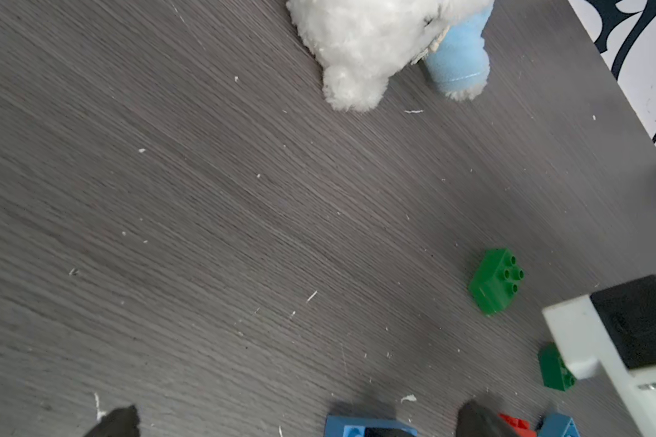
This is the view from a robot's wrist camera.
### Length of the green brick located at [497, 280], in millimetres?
53 millimetres

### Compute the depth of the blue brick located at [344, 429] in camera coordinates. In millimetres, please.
222 millimetres

